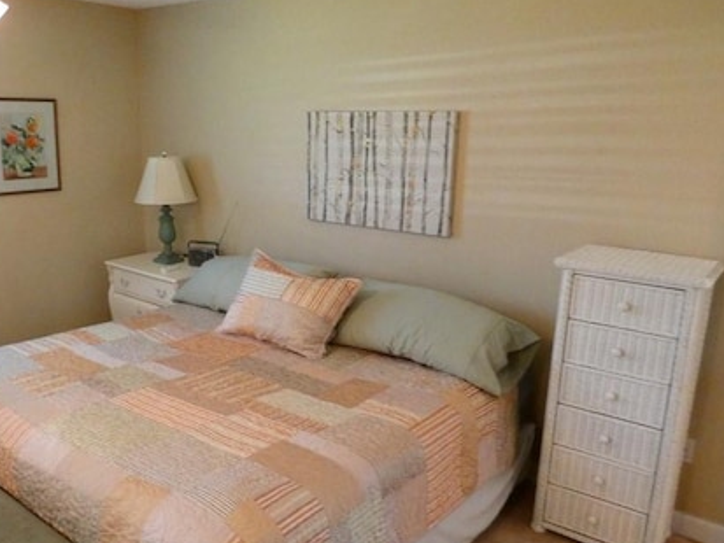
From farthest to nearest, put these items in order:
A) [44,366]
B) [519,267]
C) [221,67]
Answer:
1. [221,67]
2. [519,267]
3. [44,366]

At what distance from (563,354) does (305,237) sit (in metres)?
1.54

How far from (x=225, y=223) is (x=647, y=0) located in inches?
93.9

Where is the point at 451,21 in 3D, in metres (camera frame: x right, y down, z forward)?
(0.37, -1.07, 2.85)

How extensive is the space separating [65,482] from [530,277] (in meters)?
2.00

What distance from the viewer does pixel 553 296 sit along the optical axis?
2.80 m

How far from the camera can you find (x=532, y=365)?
2848 millimetres

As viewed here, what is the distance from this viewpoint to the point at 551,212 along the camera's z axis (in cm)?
275

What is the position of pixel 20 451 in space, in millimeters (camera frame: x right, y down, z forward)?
(-1050, 553, 1838)

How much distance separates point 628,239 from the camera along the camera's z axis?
2.61 metres

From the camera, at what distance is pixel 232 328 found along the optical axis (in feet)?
9.16

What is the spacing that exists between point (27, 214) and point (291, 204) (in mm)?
1584

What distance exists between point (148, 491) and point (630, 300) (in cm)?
168

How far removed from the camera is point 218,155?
377 centimetres

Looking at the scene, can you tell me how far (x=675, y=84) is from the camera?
8.03 ft

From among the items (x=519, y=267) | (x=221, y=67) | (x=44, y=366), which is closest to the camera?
(x=44, y=366)

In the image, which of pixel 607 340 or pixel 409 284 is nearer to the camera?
pixel 607 340

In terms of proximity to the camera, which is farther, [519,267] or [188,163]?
[188,163]

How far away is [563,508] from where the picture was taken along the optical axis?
2.55m

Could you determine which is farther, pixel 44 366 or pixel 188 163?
pixel 188 163

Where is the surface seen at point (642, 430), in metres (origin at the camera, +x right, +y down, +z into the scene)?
(0.96, 0.55, 2.35)

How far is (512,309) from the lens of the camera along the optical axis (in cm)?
289

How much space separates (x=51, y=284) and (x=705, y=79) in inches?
136
